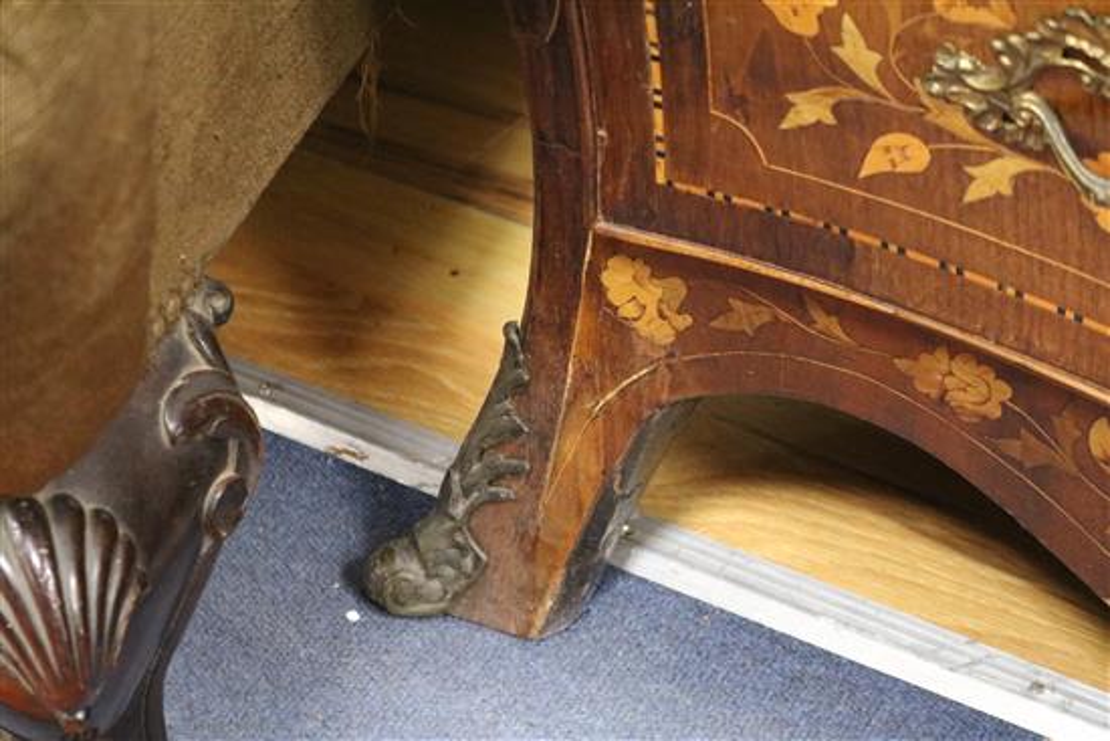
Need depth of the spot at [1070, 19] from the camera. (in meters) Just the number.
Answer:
1.063
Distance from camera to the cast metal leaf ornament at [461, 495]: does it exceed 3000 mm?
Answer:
No
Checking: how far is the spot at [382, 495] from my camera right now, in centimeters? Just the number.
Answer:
145.2
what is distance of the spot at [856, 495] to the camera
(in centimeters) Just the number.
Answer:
147.8
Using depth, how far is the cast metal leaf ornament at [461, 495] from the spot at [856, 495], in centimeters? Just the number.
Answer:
21.3
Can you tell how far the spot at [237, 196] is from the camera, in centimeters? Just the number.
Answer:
120.6
